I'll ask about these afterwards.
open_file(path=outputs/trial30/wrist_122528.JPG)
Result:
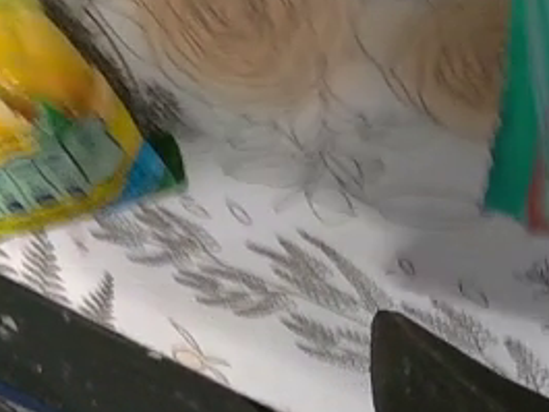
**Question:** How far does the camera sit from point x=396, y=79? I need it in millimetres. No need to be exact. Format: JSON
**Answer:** {"value_mm": 133}

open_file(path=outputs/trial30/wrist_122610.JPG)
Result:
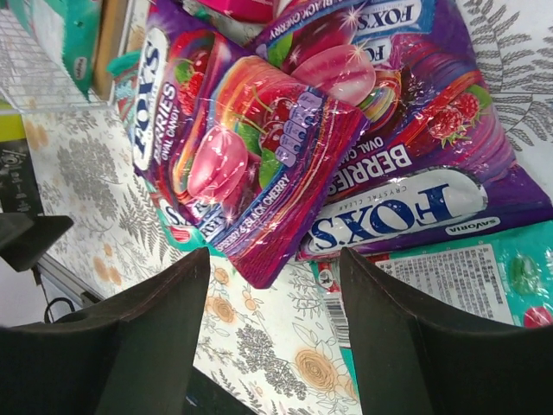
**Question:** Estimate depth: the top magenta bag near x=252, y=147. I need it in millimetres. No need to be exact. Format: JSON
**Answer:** {"value_mm": 182}

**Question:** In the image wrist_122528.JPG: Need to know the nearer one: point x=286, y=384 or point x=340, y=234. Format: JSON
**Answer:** {"value": "point x=340, y=234"}

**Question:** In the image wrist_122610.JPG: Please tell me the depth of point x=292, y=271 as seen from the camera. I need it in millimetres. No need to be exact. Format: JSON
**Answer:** {"value_mm": 262}

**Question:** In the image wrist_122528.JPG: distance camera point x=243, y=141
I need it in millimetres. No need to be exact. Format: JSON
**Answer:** {"value_mm": 154}

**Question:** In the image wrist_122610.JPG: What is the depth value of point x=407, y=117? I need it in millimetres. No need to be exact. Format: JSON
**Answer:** {"value_mm": 146}

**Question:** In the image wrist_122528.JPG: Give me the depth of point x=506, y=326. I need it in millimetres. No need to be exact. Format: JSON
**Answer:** {"value_mm": 159}

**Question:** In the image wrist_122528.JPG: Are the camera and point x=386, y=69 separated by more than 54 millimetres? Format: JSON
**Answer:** {"value": true}

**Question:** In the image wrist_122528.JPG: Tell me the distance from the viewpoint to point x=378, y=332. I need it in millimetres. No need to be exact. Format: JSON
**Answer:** {"value_mm": 150}

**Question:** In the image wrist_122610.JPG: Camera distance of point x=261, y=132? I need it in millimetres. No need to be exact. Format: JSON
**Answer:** {"value_mm": 176}

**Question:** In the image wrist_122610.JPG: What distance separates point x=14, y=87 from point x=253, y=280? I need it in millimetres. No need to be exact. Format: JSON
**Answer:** {"value_mm": 491}

